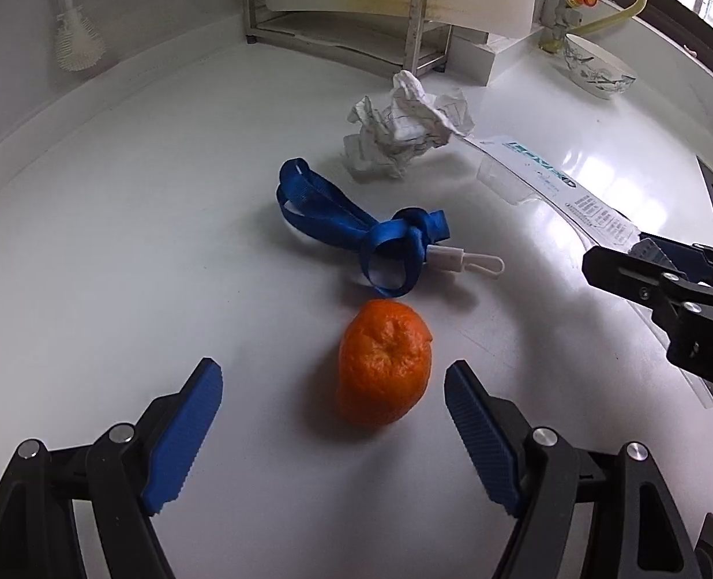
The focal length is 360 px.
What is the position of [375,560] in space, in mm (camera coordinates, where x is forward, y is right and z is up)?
(104, 9, -102)

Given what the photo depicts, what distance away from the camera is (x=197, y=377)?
3.78 inches

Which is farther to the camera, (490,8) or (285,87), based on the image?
(285,87)

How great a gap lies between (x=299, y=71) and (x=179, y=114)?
0.121 meters

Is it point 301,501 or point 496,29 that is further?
point 496,29

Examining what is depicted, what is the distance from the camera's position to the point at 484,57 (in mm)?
278

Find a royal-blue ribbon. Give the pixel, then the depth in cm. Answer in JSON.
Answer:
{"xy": [352, 225], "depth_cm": 16.2}

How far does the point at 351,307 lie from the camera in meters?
0.160

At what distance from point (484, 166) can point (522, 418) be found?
189mm

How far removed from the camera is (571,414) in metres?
0.138

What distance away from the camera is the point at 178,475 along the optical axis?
7.2cm

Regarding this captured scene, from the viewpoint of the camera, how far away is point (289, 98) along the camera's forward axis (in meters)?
0.254

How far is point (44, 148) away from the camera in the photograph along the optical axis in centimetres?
21.0

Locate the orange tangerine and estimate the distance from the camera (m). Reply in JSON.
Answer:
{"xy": [385, 371], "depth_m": 0.117}

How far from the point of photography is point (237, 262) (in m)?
0.168

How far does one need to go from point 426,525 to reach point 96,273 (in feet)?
0.662

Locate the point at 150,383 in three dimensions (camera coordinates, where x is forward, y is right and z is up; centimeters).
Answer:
(13.2, -8.9, -4.2)

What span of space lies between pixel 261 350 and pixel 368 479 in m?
0.070

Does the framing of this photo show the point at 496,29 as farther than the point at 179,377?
Yes
